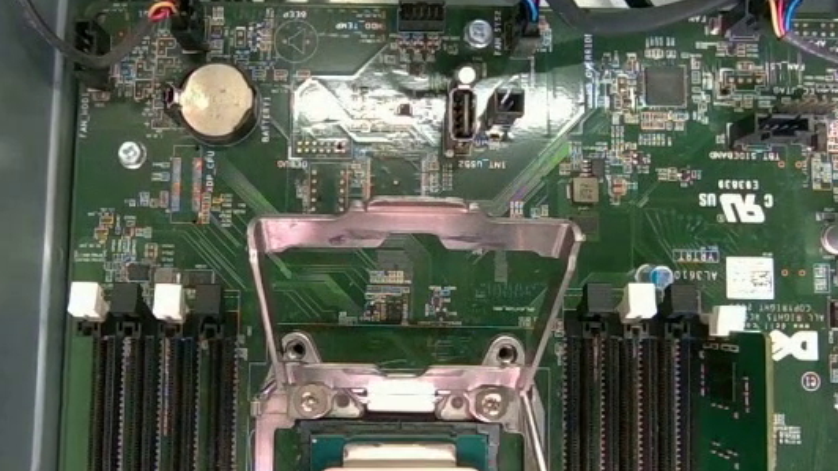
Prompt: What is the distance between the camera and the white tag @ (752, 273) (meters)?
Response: Close to 0.168 m.

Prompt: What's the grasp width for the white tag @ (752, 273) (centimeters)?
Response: Somewhere near 1.3 cm.

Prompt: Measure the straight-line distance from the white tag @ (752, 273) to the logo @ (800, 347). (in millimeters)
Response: My estimate is 24 mm.

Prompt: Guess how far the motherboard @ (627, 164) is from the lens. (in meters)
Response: 0.170 m.

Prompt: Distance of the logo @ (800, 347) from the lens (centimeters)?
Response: Its depth is about 16.7 cm.

